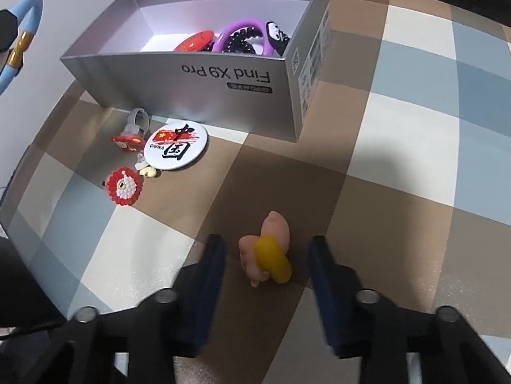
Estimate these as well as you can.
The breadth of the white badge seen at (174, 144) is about 41mm.
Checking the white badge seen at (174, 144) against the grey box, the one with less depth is the grey box.
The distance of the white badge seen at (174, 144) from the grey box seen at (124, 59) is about 61mm.
